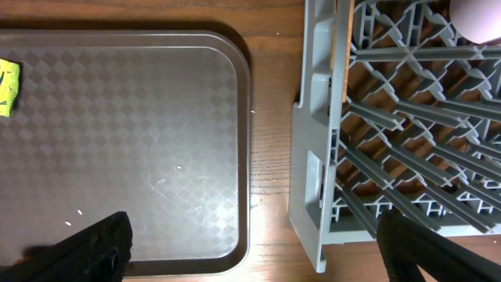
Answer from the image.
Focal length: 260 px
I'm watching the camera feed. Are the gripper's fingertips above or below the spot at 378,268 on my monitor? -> above
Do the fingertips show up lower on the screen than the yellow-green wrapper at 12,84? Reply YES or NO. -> YES
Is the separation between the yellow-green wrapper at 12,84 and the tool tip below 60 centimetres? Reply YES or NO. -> YES
